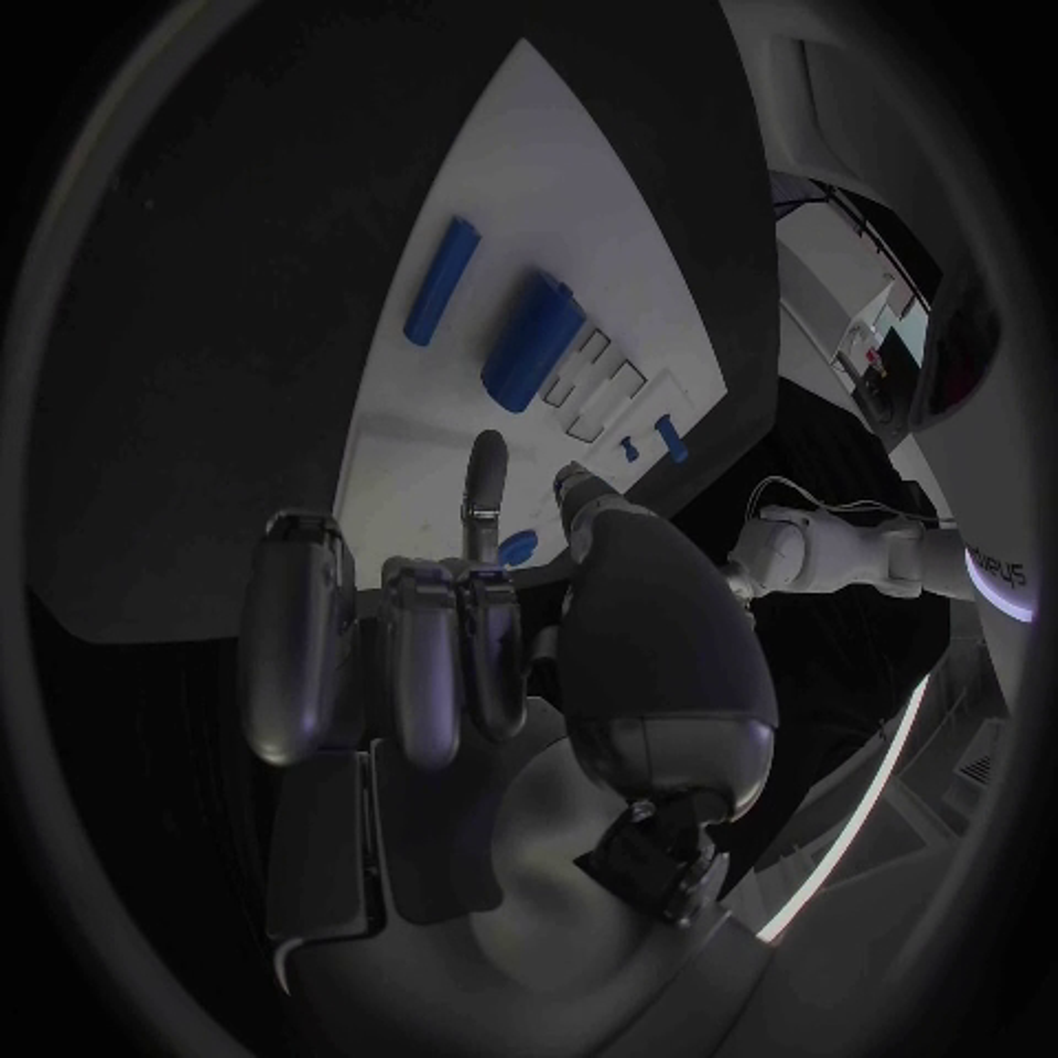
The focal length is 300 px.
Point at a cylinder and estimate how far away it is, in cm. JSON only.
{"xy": [536, 336], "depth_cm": 13.5}
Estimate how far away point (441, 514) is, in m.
0.246
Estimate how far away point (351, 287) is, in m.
0.104
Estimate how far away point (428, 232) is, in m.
0.099
